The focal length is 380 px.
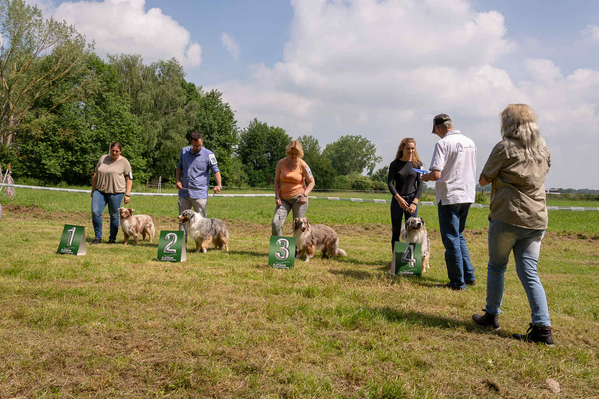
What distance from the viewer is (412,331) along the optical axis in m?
3.37

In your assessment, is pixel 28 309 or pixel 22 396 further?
pixel 28 309

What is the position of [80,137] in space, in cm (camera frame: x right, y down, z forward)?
(-1934, -549, 3341)

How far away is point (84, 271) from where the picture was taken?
512 centimetres

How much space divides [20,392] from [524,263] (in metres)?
3.79

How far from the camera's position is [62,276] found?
4812 millimetres

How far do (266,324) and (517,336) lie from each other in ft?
7.26

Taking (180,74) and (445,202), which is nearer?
(445,202)

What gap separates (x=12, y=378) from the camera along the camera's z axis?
7.79 ft

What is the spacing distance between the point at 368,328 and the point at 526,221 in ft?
5.36

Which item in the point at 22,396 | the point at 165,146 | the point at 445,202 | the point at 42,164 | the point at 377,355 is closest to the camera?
the point at 22,396

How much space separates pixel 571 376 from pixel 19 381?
3642mm

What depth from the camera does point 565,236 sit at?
11.1 meters

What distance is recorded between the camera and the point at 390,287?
478 cm

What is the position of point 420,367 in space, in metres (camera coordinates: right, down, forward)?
(0.88, 1.22, 2.74)

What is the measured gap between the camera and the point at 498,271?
344cm

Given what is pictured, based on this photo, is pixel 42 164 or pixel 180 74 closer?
pixel 42 164

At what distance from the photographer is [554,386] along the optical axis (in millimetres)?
2488

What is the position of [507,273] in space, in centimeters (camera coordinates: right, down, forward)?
(335, 119, 607)

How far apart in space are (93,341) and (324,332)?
6.13ft

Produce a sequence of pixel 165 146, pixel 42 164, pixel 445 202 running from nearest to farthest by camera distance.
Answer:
pixel 445 202 < pixel 42 164 < pixel 165 146

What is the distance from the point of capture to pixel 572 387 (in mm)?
2516

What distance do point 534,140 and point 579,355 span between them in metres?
1.76
